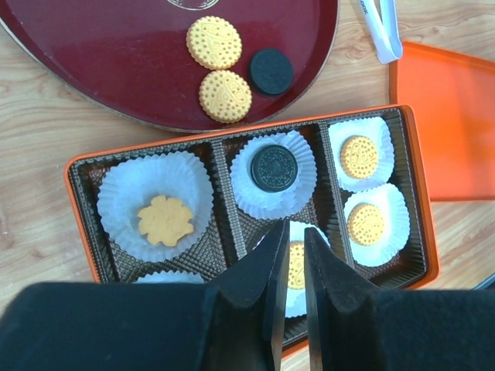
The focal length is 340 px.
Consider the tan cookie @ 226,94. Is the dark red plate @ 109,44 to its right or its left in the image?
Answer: Left.
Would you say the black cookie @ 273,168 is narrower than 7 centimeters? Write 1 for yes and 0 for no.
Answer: 1
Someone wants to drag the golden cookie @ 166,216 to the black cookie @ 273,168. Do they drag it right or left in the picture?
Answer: Right.
